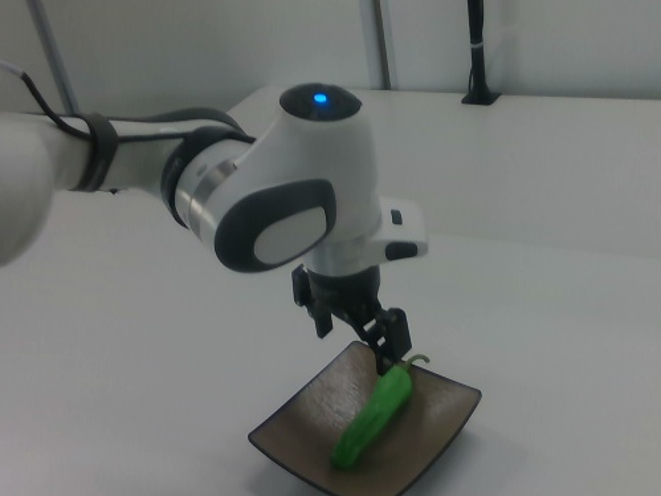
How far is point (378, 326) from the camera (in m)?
0.86
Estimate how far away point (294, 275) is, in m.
0.88
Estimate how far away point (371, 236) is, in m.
0.76
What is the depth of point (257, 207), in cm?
64.9
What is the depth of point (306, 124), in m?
0.66
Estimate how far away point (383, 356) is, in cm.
86.1
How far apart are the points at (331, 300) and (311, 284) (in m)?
0.03
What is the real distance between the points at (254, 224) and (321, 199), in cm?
6.2
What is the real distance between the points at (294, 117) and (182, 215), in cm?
13.4
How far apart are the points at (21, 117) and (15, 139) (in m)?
0.06
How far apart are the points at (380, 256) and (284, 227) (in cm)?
13.7
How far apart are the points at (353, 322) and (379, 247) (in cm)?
11.6
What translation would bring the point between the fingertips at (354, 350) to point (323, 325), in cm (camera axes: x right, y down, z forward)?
-3.6, -2.8, 0.8
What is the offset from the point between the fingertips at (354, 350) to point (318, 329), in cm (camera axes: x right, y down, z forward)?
-4.1, -2.4, 0.4
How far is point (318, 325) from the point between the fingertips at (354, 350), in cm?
5.0
